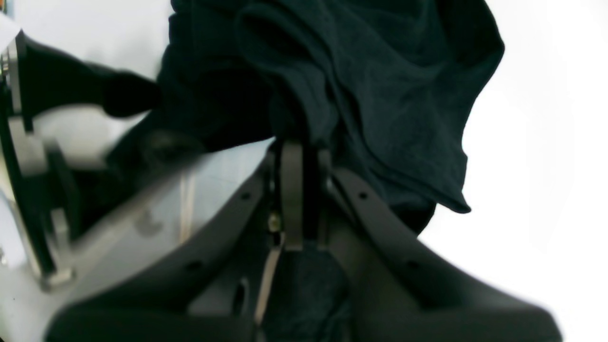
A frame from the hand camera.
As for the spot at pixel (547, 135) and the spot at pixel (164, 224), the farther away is the spot at pixel (547, 135).
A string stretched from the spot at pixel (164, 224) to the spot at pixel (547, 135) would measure 35 cm.
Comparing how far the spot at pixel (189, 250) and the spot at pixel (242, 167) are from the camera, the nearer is the spot at pixel (189, 250).
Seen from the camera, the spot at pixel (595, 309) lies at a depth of 20 cm.
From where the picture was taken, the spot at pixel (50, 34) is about 23 cm away.
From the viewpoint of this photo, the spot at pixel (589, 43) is 28 cm away.
